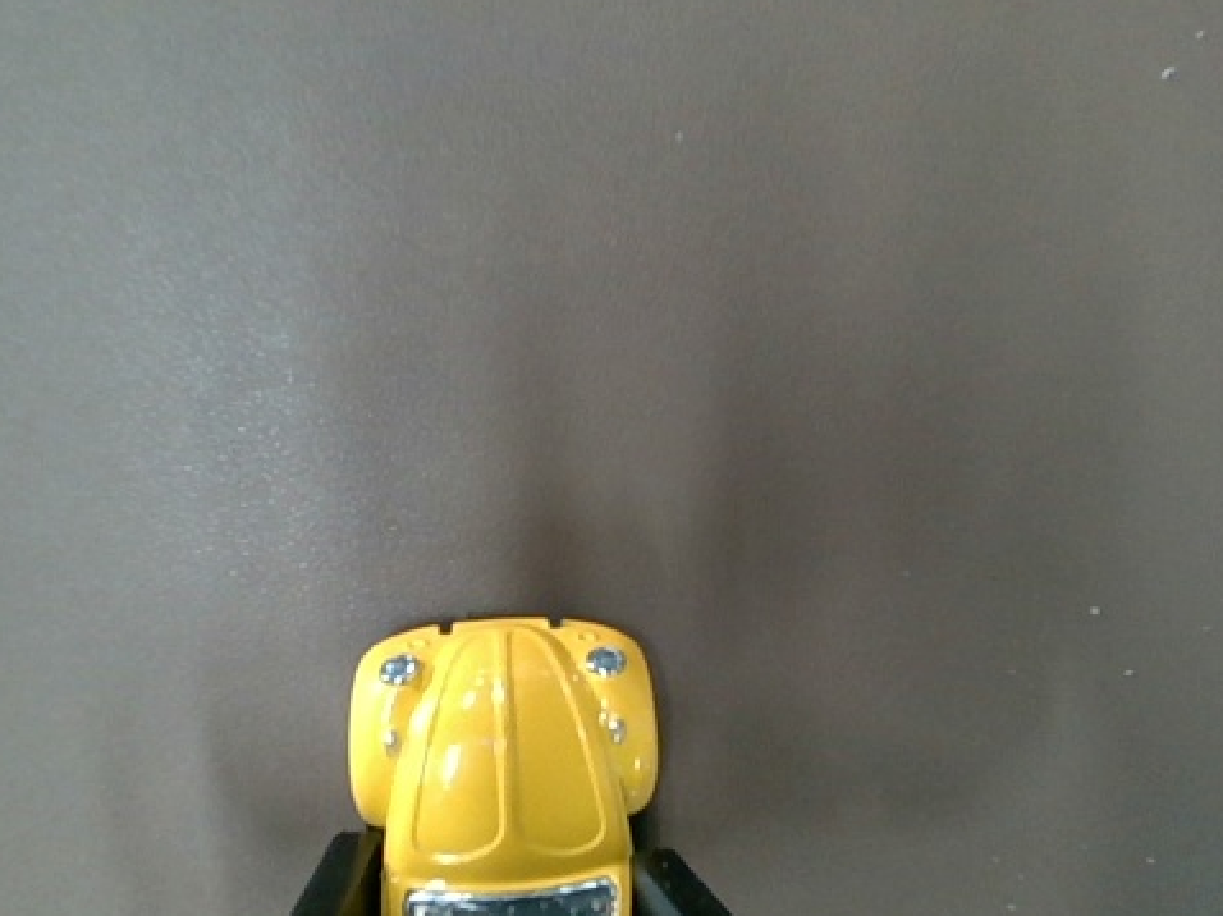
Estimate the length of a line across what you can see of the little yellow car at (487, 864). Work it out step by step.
True span: about 3.4 cm
Endpoints: (382, 864), (630, 864)
Apparent span = 630 - 382 = 248 px
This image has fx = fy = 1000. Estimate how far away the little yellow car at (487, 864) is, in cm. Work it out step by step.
Distance = focal length * true span / apparent span = 1000 * 3.4 / 248 = 13.7 cm
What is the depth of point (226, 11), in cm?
15.5
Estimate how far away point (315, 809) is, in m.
0.168
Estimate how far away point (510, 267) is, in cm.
16.1
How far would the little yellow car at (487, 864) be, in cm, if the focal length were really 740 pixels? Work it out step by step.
Distance = focal length * true span / apparent span = 740 * 3.4 / 248 = 10.1 cm
